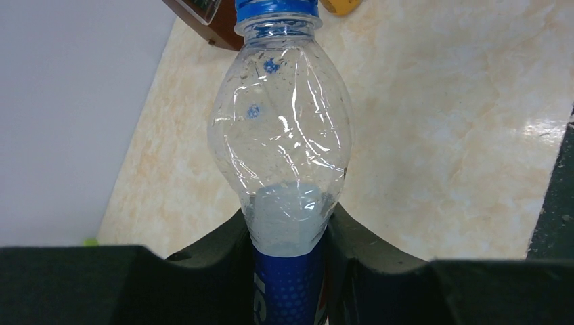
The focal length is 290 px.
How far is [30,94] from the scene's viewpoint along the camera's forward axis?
0.51m

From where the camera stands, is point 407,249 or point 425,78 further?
point 425,78

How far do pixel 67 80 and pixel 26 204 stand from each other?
24.6 centimetres

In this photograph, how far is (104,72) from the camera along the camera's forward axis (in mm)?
588

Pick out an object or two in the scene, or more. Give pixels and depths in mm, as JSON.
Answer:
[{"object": "bottle", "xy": [281, 128], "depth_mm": 90}]

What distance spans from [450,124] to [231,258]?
0.27m

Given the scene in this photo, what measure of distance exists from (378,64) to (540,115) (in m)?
0.16

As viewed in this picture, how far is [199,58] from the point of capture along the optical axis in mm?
566

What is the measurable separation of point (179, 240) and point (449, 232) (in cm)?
39.3

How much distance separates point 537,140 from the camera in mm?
236

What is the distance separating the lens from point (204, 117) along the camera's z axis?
0.51m

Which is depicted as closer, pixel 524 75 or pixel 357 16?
pixel 524 75

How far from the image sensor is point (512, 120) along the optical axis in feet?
0.82

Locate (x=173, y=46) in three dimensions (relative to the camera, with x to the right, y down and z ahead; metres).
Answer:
(-0.261, -0.257, 0.642)

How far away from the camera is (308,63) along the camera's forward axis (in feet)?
0.31

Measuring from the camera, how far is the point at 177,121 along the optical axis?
22.03 inches

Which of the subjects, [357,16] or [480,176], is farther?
[357,16]

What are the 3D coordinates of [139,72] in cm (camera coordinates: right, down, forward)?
(-33.5, -19.9, 63.9)
